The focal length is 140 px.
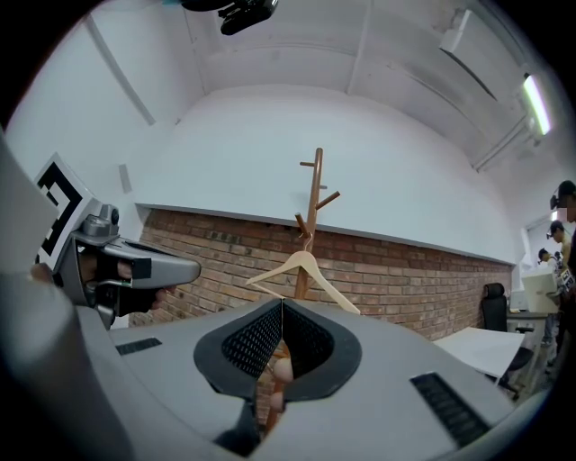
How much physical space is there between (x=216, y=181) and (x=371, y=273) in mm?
1055

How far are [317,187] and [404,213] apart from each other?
611 millimetres

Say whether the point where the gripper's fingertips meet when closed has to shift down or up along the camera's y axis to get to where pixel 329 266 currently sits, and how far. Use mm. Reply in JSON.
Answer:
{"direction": "down", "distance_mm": 150}

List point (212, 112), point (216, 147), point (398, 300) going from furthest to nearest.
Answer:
1. point (212, 112)
2. point (216, 147)
3. point (398, 300)

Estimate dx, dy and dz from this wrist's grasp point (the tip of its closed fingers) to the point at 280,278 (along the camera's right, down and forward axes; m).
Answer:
(-0.033, 0.207, 0.592)

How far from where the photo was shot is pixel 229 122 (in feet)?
3.081

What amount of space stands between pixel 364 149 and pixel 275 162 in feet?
2.130

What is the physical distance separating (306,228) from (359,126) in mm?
1153

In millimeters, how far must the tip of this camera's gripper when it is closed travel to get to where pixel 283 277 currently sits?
628

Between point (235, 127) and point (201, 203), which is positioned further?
point (235, 127)

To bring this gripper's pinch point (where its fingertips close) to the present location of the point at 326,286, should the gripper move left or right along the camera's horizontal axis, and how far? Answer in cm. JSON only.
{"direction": "right", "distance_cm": 10.7}

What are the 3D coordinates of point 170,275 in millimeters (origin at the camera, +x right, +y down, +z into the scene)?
(-106, 41, 97)

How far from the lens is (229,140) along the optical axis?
33.71 inches

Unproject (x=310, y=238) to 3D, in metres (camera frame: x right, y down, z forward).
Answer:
(0.074, 0.027, 0.432)

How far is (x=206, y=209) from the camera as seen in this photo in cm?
67.6

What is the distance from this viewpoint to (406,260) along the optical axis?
70.8 centimetres

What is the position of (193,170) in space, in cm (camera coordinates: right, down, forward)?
(-63.7, -40.2, 77.3)

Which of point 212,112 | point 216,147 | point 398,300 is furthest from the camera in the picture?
point 212,112

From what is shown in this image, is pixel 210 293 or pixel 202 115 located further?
pixel 202 115

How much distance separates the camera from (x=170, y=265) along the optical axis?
0.317 feet

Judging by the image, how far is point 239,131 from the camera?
88.3 centimetres

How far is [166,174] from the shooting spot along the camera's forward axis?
2.574 feet

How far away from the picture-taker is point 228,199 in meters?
0.689

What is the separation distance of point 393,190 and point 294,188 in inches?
24.73

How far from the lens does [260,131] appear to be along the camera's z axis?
34.32 inches

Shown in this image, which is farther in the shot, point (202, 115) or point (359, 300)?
point (202, 115)

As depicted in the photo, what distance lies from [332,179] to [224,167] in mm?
659
